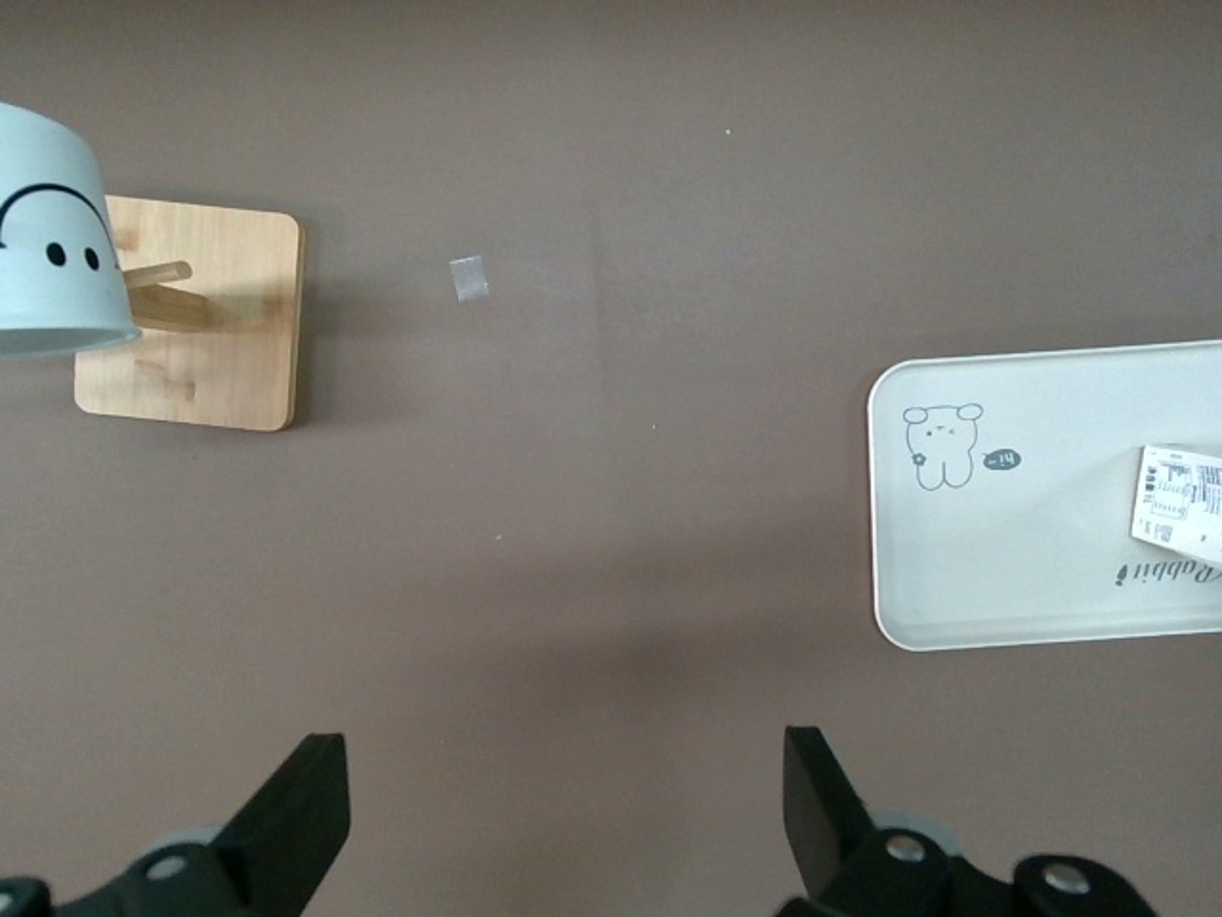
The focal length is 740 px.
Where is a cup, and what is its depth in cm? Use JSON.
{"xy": [48, 237], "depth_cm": 28.5}
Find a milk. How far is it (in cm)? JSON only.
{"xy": [1182, 501], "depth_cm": 50.8}
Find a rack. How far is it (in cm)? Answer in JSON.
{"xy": [201, 316], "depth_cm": 53.1}
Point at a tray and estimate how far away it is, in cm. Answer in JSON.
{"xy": [1032, 537], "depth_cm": 55.5}
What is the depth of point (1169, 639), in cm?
56.2
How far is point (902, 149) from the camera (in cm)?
53.3
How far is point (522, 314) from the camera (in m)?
0.55
